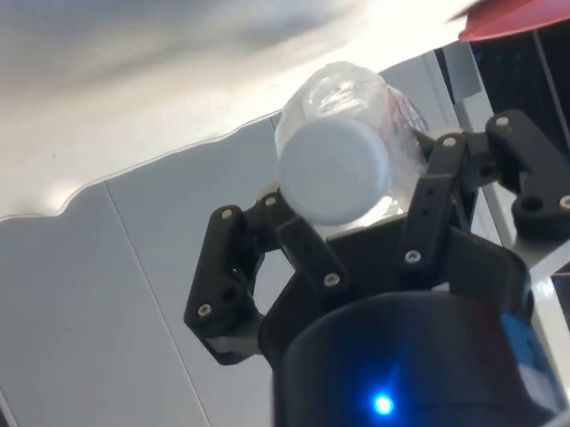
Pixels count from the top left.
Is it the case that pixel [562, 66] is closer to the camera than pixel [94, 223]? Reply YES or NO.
NO.
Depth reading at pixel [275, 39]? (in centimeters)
23.7 centimetres.
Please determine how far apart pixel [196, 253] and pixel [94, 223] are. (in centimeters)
21.2 centimetres.
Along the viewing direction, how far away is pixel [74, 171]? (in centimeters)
45.0 centimetres.
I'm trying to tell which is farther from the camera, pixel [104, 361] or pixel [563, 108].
Pixel [563, 108].
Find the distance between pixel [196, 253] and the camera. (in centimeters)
118.7 centimetres.
